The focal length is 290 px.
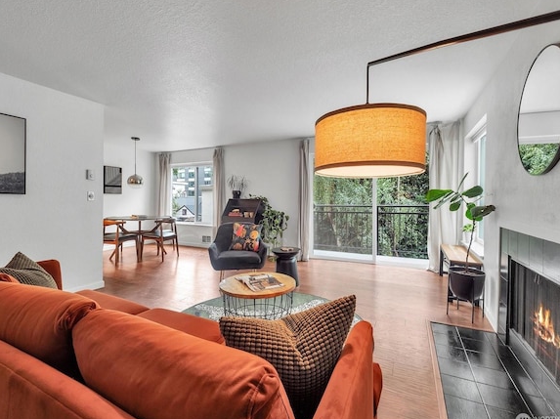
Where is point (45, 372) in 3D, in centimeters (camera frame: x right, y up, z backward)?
(-63, -43, -78)

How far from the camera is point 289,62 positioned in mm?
2565

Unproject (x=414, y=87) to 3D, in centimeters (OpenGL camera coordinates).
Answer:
(146, 133, -311)

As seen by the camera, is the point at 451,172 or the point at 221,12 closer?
the point at 221,12

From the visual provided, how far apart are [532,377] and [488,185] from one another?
5.80ft

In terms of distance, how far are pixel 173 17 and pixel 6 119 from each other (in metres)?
2.21

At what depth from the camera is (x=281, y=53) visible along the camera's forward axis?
241cm

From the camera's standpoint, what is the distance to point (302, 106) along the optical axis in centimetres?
377

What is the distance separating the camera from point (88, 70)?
2760 mm

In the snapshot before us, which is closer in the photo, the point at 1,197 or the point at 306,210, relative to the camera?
the point at 1,197

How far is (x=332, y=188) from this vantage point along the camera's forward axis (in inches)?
218

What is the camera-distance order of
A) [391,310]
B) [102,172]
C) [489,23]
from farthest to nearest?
[102,172] > [391,310] > [489,23]

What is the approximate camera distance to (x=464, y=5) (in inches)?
71.4

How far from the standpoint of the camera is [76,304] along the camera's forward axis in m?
0.91

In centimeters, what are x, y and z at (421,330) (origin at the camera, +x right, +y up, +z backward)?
(125, -107, -257)

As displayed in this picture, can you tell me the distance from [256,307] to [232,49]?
2.40m

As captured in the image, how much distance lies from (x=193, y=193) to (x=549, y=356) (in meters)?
6.91

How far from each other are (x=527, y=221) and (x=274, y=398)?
2.19 m

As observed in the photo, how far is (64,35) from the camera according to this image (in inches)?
85.6

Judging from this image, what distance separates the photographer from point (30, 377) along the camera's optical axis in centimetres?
77

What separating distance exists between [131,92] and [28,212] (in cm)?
169

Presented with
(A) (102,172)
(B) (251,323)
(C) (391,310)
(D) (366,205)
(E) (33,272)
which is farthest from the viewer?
(D) (366,205)

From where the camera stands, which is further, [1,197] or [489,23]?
[1,197]
